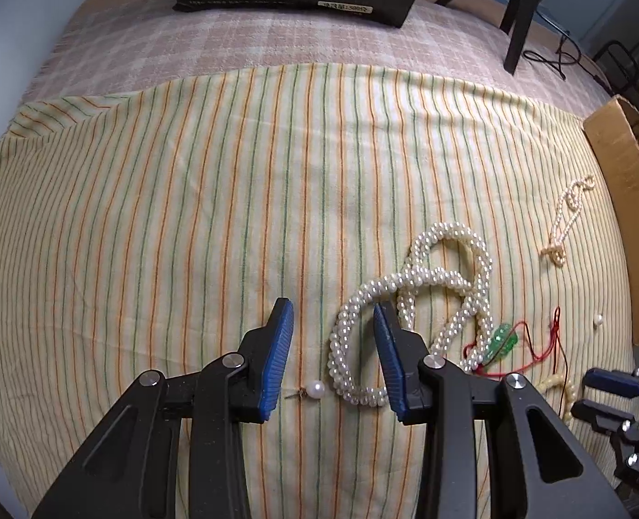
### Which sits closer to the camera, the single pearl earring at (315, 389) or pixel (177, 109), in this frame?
The single pearl earring at (315, 389) is closest.

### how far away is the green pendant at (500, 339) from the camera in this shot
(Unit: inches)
The camera is 5.1 in from the green pendant at (500, 339).

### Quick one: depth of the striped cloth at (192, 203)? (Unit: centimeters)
Approximately 13.1 cm.

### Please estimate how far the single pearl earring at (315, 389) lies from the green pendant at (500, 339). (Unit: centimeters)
I'd say 10.5 cm.

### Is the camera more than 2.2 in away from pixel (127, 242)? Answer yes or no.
yes

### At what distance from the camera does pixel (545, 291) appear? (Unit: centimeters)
13.9 cm or so.

